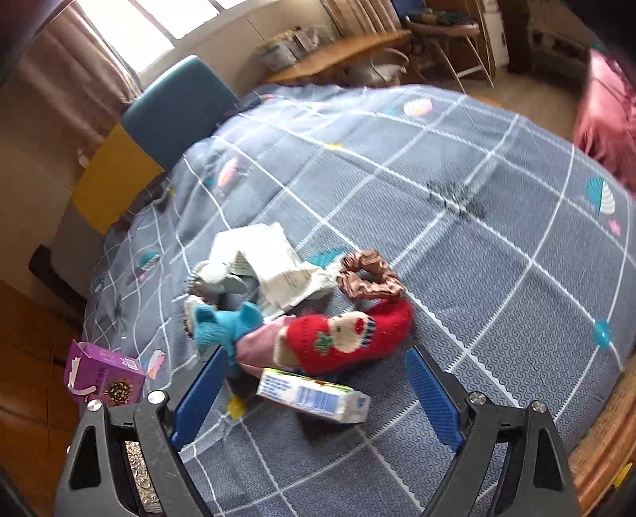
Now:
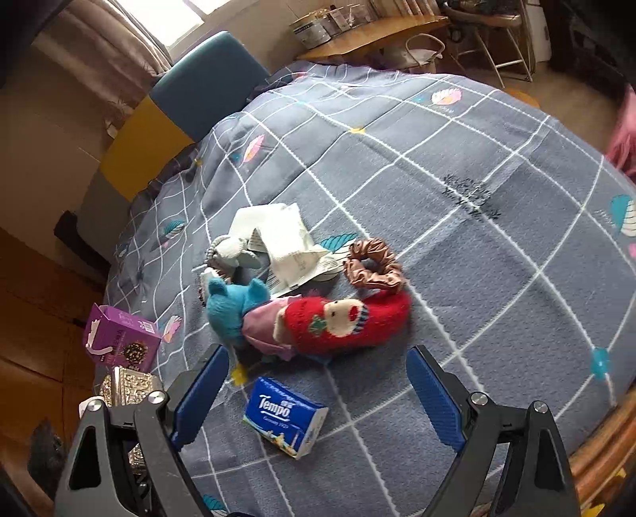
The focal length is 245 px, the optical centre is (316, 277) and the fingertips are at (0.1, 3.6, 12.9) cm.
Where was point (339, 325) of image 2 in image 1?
[345, 340]
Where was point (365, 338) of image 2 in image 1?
[374, 350]
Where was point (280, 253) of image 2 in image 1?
[269, 274]
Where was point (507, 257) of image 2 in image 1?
[499, 252]
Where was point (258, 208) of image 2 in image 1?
[238, 231]
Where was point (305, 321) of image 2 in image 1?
[310, 339]
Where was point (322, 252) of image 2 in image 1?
[313, 269]
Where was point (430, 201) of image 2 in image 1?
[416, 208]
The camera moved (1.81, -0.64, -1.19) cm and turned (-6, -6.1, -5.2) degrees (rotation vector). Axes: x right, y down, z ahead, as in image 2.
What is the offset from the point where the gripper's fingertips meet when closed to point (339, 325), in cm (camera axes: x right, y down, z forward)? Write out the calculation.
Match in image 1: (345, 340)
Lens distortion: small
Corrected for the turn = (345, 340) rotated by (6, 6.1, 5.2) degrees = (366, 318)
Parallax in x = 366 - 339 = 27 px
Pixels from centre = 366 - 316 = 50 px
Depth = (focal length * move right - pixels from centre * move ahead) / parallax = (245 * 1.81 - 50 * (-1.19)) / 27 = (443.45 - (-59.5)) / 27 = 502.95 / 27 = 18.6 cm
Right of the camera = (x - centre x) * depth / focal length = (339 - 316) * 18.6 / 245 = 1.7 cm
Down from the camera = (y - centre y) * depth / focal length = (325 - 277) * 18.6 / 245 = 3.6 cm
Offset = (right, down, depth) - fingertips = (1.7, 3.6, 18.6) - (0.1, 3.6, 12.9) = (1.6, 0.0, 5.7) cm
Would the fingertips close on that exact spot? no
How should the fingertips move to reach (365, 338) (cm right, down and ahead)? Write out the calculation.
Match in image 1: (374, 350)
Lens distortion: small
Corrected for the turn = (374, 350) rotated by (6, 6.1, 5.2) degrees = (395, 331)
Parallax in x = 395 - 365 = 30 px
Pixels from centre = 395 - 316 = 79 px
Depth = (focal length * move right - pixels from centre * move ahead) / parallax = (245 * 1.81 - 79 * (-1.19)) / 30 = (443.45 - (-94.01)) / 30 = 537.46 / 30 = 17.9 cm
Right of the camera ≈ 3.8 cm
Down from the camera ≈ 4.6 cm
Offset = (right, down, depth) - fingertips = (3.8, 4.6, 17.9) - (0.1, 3.6, 12.9) = (3.7, 1.0, 5.0) cm
Would the fingertips close on that exact spot? no
